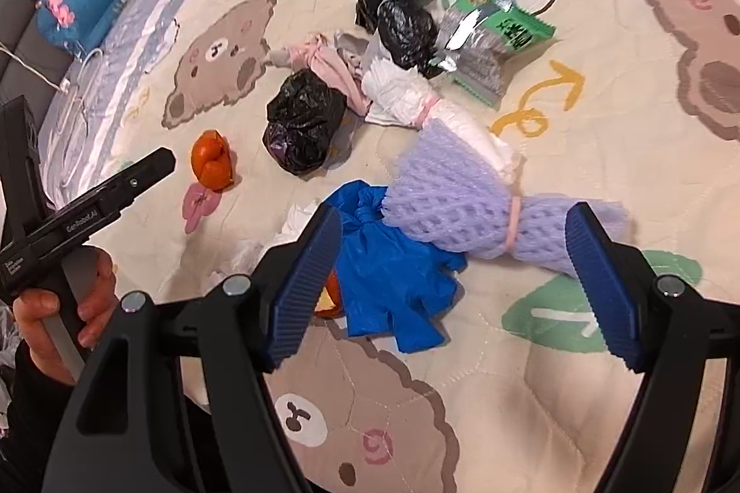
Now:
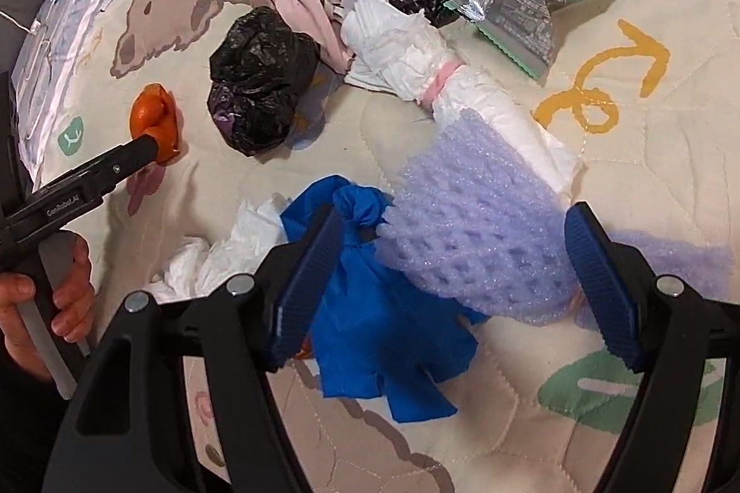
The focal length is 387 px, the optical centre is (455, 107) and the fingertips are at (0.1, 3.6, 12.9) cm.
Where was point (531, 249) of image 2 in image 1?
[476, 205]
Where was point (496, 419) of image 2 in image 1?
[473, 346]
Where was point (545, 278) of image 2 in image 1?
[486, 223]
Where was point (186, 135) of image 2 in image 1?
[239, 169]
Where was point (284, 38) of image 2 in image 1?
[322, 90]
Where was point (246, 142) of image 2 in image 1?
[295, 164]
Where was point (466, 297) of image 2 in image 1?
[438, 240]
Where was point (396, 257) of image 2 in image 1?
[394, 218]
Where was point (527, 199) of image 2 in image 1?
[473, 173]
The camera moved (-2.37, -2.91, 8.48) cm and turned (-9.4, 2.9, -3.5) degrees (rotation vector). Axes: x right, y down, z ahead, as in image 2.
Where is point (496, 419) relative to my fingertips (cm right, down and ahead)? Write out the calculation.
In image 1: (473, 346)
Lens distortion: too large to triangulate
Depth ≈ 12.0 cm
Right of the camera ≈ 1.7 cm
Down from the camera ≈ 13.0 cm
From the fingertips = (right, down, depth) - fingertips = (1.7, 13.0, 12.0) - (0.1, 3.6, 12.9) = (1.6, 9.4, -0.9) cm
Between the fingers? no
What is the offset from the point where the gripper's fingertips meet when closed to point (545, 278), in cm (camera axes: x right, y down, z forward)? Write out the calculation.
In image 1: (486, 223)
Lens distortion: too large to triangulate
Depth ≈ 11.3 cm
Right of the camera ≈ 2.9 cm
Down from the camera ≈ 5.5 cm
From the fingertips = (right, down, depth) - fingertips = (2.9, 5.5, 11.3) - (0.1, 3.6, 12.9) = (2.8, 1.9, -1.6) cm
Between the fingers? maybe
